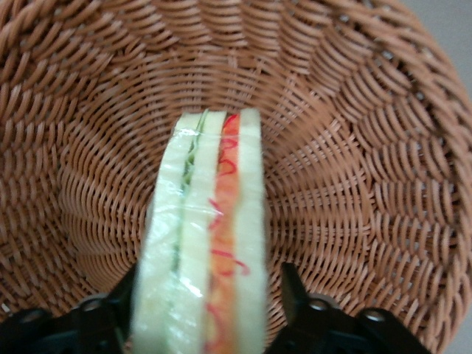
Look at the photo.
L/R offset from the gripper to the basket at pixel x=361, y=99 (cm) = right 7.7
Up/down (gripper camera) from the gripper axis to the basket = up
